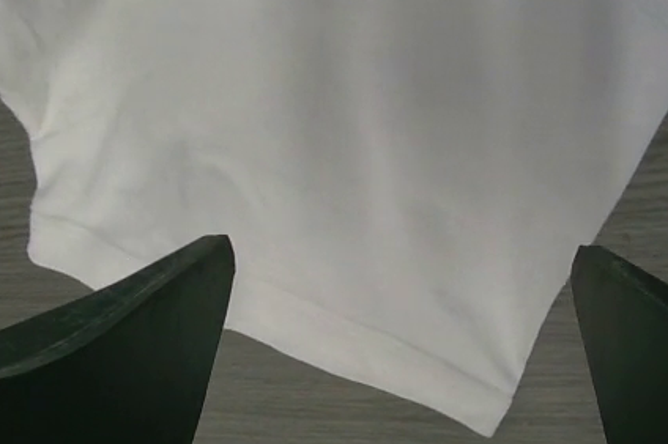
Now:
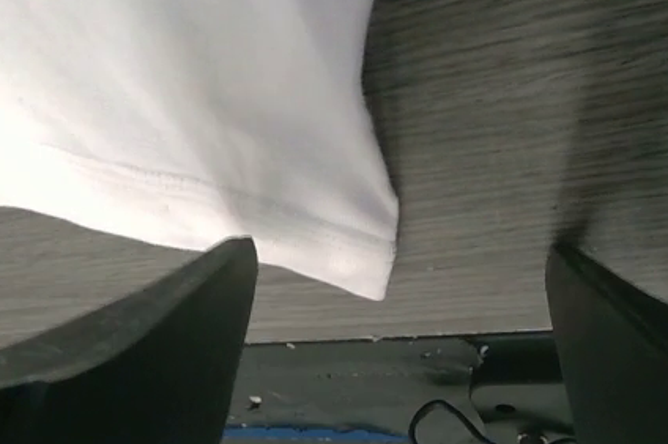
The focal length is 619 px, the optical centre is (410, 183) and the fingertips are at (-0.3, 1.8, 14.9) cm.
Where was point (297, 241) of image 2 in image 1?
[444, 386]
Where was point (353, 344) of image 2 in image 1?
out of view
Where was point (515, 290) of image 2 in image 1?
out of view
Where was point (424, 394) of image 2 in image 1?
out of view
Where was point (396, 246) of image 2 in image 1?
[512, 400]
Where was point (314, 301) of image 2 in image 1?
[427, 438]
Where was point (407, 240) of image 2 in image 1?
[517, 401]
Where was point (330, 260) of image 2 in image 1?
[459, 407]
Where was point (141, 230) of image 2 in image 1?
[331, 364]
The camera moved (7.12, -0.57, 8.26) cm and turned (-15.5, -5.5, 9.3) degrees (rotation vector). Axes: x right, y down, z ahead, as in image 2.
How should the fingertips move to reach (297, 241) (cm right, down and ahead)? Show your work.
In image 1: (444, 386)
Lens distortion: small
Corrected for the turn = (444, 386) rotated by (15.5, 5.5, -9.3) degrees = (519, 201)
Parallax in x = 519 - 297 = 222 px
Pixels from centre = 519 - 410 = 109 px
Depth = (focal length * move right - pixels from centre * move ahead) / parallax = (619 * 7.12 - 109 * 8.26) / 222 = (4407.28 - 900.34) / 222 = 3506.94 / 222 = 15.8 cm
Right of the camera = (x - centre x) * depth / focal length = (297 - 410) * 15.8 / 619 = -2.9 cm
Down from the camera = (y - centre y) * depth / focal length = (241 - 183) * 15.8 / 619 = 1.5 cm
Offset = (right, down, depth) - fingertips = (-2.9, 1.5, 15.8) - (-0.3, 1.8, 14.9) = (-2.6, -0.3, 0.9) cm
If I closed now, would that point be between the fingertips? maybe
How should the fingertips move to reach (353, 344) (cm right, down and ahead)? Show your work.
In image 1: out of view, so can't triangulate
Depth by eye ≈ 19.5 cm
Right of the camera = (x - centre x) * depth / focal length = (353 - 410) * 19.5 / 619 = -1.8 cm
Down from the camera = (y - centre y) * depth / focal length = (344 - 183) * 19.5 / 619 = 5.1 cm
Offset = (right, down, depth) - fingertips = (-1.8, 5.1, 19.5) - (-0.3, 1.8, 14.9) = (-1.5, 3.3, 4.6) cm
If I closed now, would that point be between the fingertips? no
